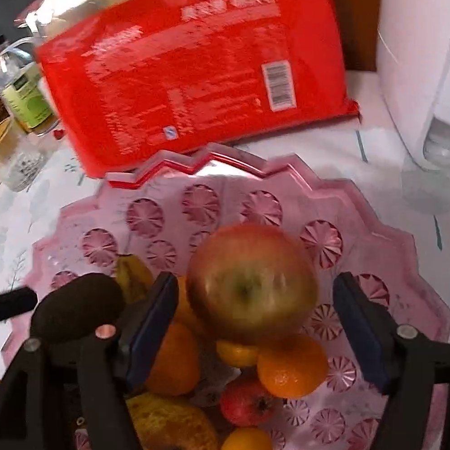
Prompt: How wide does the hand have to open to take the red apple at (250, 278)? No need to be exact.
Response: about 6 centimetres

